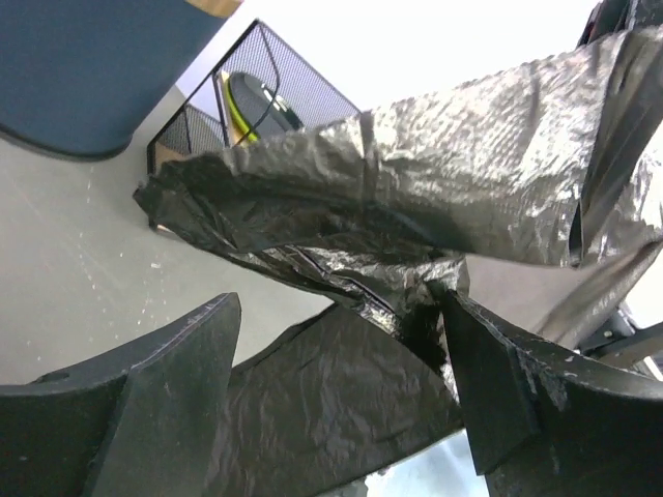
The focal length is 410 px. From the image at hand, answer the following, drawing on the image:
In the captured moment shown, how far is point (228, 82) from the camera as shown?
0.474 metres

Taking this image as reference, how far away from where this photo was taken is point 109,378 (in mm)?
69

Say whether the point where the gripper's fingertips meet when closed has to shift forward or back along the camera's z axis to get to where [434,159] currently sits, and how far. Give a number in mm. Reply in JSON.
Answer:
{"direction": "back", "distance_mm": 35}

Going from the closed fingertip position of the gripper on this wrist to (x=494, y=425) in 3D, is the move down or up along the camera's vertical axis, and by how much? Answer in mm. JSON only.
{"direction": "down", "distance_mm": 24}

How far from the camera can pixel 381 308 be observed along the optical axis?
0.153 meters

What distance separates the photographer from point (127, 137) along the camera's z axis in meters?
0.532

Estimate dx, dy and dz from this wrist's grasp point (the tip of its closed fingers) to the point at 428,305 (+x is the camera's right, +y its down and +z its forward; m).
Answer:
(0.034, 0.002, 0.003)

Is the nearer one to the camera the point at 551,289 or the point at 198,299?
the point at 551,289

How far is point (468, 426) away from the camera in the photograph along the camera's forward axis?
118 millimetres

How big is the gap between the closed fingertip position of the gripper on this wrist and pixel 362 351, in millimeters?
72

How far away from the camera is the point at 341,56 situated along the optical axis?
0.722m

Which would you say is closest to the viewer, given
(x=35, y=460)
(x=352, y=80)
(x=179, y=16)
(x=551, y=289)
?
(x=35, y=460)

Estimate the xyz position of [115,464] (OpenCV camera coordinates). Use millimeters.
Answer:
(-39, 38, 70)

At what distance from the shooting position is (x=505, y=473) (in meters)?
0.093

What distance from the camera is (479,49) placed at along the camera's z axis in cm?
66.3

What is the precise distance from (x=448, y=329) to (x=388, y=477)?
58.9 cm

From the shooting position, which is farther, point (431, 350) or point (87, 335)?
point (87, 335)

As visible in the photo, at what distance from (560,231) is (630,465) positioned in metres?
0.070

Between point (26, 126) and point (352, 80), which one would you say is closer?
point (26, 126)

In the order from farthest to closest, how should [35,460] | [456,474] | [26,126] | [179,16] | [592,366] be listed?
1. [456,474]
2. [26,126]
3. [179,16]
4. [592,366]
5. [35,460]

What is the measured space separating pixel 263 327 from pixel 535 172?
0.517m

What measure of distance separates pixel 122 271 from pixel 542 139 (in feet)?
1.498

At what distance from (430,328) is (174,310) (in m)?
0.404

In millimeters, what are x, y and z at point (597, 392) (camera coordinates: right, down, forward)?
(38, 21, 58)

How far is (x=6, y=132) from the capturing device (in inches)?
16.68

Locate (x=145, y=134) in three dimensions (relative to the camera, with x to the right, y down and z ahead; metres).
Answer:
(-0.288, -0.173, 0.605)

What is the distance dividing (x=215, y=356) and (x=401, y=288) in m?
0.069
